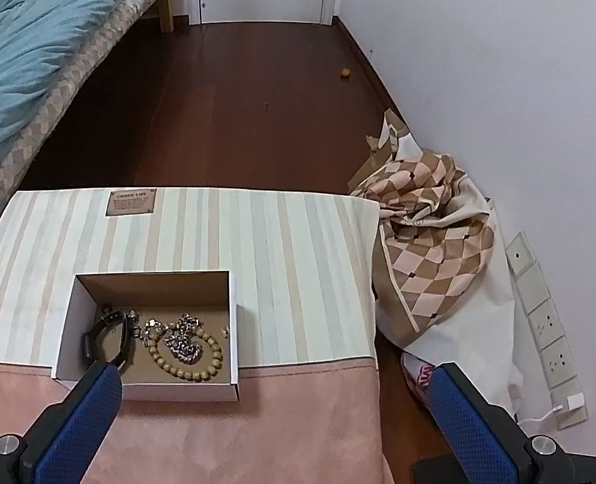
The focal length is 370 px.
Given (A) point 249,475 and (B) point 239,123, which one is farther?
(B) point 239,123

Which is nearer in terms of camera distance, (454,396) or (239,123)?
(454,396)

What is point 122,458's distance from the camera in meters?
0.294

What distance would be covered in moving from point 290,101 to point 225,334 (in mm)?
1297

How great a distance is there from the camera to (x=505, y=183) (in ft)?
2.556

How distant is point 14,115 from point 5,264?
1.087ft

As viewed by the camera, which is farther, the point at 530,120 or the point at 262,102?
the point at 262,102

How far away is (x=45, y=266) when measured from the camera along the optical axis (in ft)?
1.361

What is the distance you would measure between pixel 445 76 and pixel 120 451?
119.1cm

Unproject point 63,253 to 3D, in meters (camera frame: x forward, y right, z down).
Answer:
(0.430, -0.315, 0.013)

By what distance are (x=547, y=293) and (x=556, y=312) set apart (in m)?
0.045

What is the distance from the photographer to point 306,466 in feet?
1.031

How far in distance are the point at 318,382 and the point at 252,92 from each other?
1.411 meters

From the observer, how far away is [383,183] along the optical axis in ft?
2.646

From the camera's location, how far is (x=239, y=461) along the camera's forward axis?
1.020 feet

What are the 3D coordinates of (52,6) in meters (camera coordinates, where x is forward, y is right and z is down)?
(0.819, -0.770, -0.780)

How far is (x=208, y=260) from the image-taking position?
44.9cm

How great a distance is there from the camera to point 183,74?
158.2cm

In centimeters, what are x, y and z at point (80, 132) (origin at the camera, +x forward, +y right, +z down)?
(126.9, -87.2, -45.8)

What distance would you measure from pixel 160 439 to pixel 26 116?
2.196 feet

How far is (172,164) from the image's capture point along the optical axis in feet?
3.904

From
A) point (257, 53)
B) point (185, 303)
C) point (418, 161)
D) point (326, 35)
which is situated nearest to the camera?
point (185, 303)

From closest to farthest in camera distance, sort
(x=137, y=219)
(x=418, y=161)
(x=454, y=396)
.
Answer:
(x=454, y=396) → (x=137, y=219) → (x=418, y=161)
